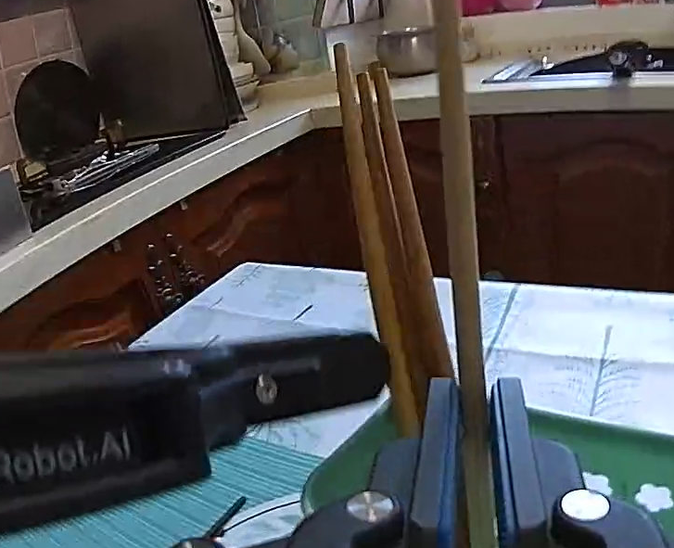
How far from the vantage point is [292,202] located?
3.183ft

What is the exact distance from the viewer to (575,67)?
3.150 ft

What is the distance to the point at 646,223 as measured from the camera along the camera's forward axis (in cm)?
77.8

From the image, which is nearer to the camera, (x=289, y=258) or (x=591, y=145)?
(x=591, y=145)

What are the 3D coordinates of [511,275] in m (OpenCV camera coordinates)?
(0.294, 0.004, 0.928)

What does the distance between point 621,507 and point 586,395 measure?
280 millimetres

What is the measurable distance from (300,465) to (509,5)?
1249 mm

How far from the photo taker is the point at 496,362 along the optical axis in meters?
0.380

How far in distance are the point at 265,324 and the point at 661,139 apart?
62.1cm

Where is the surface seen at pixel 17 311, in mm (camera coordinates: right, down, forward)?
(-349, 43, 540)

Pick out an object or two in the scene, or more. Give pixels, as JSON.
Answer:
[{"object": "green utensil holder", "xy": [655, 499]}, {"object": "sink", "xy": [655, 63]}, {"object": "chopstick", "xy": [461, 239]}]

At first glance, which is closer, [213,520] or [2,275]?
[213,520]

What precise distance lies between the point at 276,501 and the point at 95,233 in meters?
0.428

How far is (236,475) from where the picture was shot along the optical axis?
336 millimetres

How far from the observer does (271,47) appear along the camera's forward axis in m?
1.149

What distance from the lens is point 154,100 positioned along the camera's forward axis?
1.035 metres

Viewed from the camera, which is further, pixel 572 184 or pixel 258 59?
pixel 258 59

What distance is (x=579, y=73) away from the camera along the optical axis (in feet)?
2.949
